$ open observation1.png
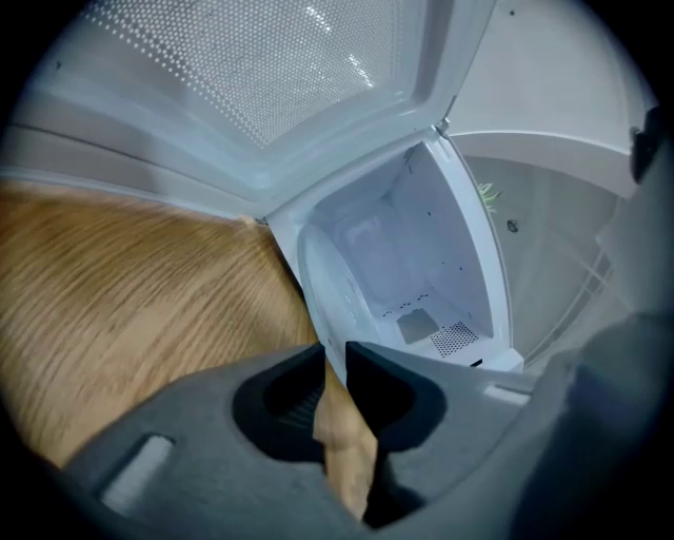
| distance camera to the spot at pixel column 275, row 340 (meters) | 0.13 |
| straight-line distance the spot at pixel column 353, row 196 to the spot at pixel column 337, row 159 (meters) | 0.20 |
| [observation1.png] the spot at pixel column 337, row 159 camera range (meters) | 0.13 |
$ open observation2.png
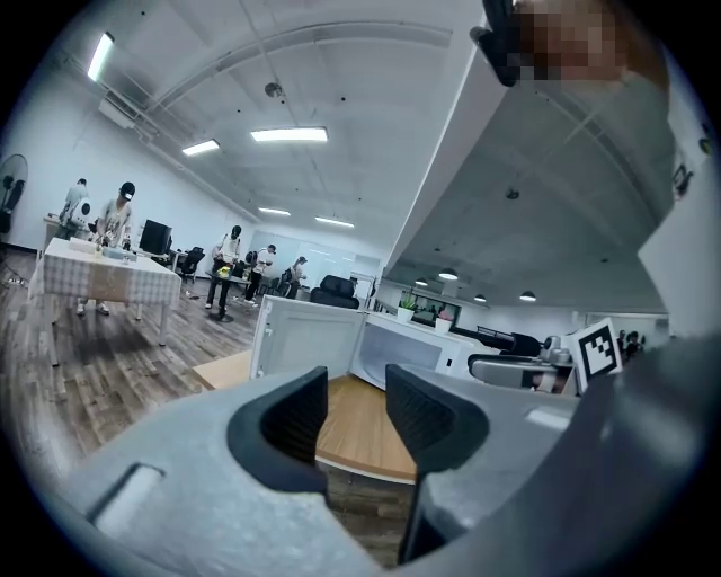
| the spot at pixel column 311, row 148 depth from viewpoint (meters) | 2.64 |
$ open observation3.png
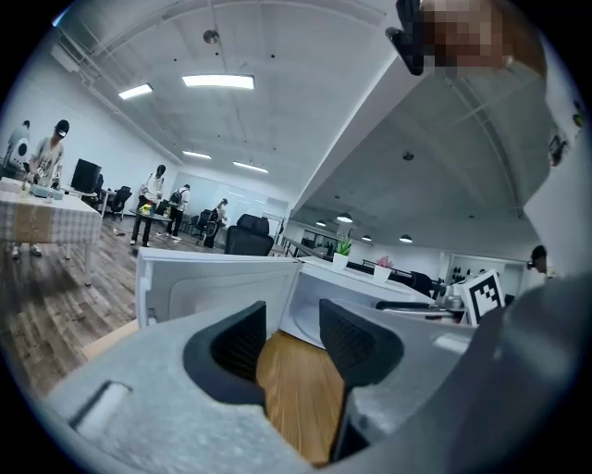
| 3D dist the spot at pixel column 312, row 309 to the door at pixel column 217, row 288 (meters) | 0.48 |
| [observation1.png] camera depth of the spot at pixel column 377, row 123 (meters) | 0.10 |
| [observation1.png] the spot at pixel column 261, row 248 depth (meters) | 0.18 |
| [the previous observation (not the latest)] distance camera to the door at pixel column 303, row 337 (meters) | 0.43 |
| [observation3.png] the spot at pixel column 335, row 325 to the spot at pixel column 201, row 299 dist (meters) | 0.17 |
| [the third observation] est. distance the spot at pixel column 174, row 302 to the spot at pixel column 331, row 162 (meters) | 1.97 |
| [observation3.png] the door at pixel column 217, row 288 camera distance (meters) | 0.18 |
